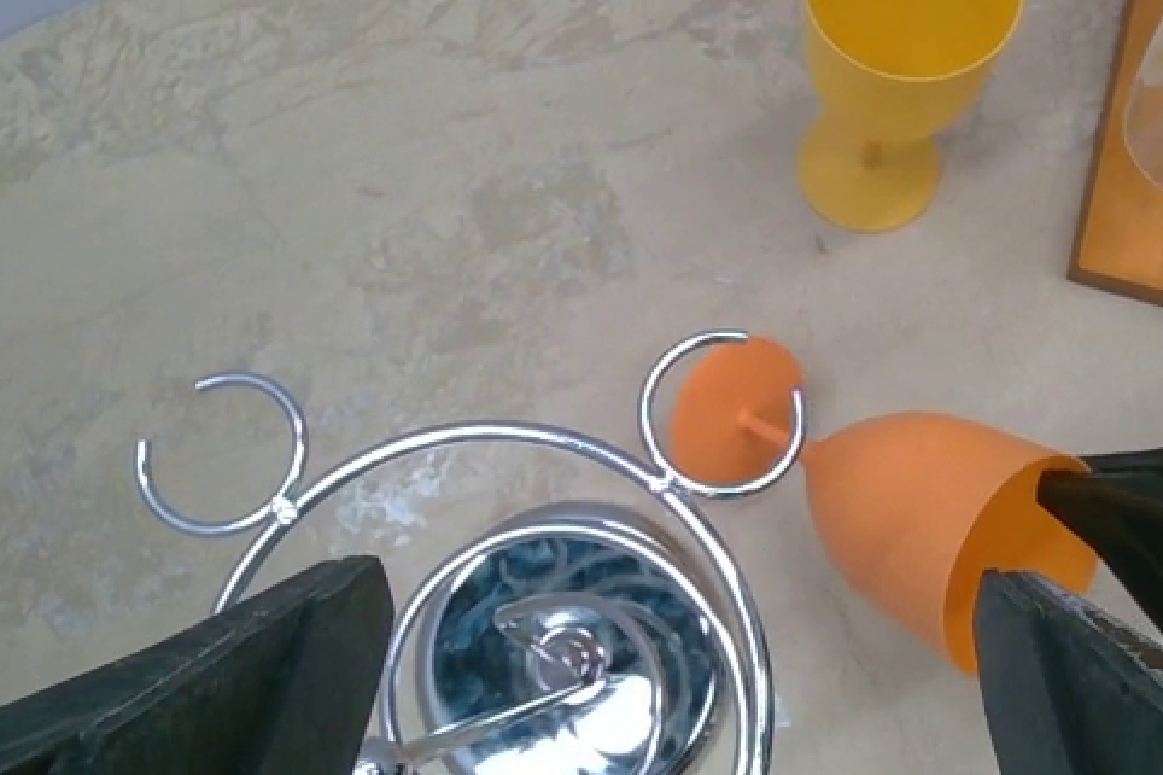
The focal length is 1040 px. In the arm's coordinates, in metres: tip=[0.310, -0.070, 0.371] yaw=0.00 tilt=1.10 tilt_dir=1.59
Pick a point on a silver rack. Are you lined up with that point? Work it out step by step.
Silver rack: at (568, 626)
Spot straight below the gripper: (729, 634)
Offset right in the picture ≈ -0.073 m
Offset up in the picture ≈ 0.003 m
Picture right, in the arm's axes = (cos(yaw), sin(yaw)) = (cos(0.00), sin(0.00)) = (1.000, 0.000)
Picture up, in the arm's axes = (-sin(yaw), cos(yaw)) = (0.000, 1.000)
Move = offset right × picture right + offset up × picture up = -0.073 × (1.000, 0.000) + 0.003 × (0.000, 1.000) = (-0.073, 0.003) m
Goal = tip + move = (0.310, -0.070) + (-0.073, 0.003) = (0.237, -0.067) m
Distance to move = √((-0.073)² + 0.003²) = 0.073 m
Lined up (within 0.02 m)? 0.073 ≥ 0.02, so no
